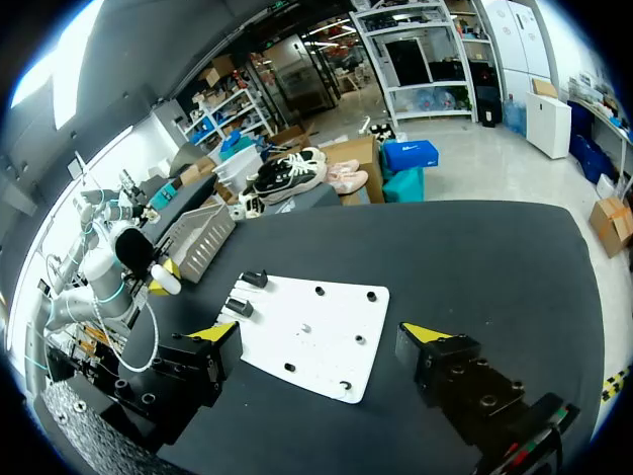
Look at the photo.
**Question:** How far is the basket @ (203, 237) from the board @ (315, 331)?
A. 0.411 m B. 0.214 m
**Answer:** A. 0.411 m

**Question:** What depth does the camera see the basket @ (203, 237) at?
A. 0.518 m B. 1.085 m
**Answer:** A. 0.518 m

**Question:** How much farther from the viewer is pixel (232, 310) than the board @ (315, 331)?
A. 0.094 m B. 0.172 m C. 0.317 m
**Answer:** A. 0.094 m

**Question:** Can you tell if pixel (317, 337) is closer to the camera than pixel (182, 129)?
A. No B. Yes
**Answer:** B. Yes

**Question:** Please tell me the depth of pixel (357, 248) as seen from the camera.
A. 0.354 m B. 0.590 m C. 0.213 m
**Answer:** A. 0.354 m

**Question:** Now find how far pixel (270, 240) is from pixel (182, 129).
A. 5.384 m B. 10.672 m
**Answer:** A. 5.384 m

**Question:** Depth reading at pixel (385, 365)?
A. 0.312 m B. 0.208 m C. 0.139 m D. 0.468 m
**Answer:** B. 0.208 m

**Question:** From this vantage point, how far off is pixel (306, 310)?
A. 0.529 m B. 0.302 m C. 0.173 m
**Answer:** B. 0.302 m

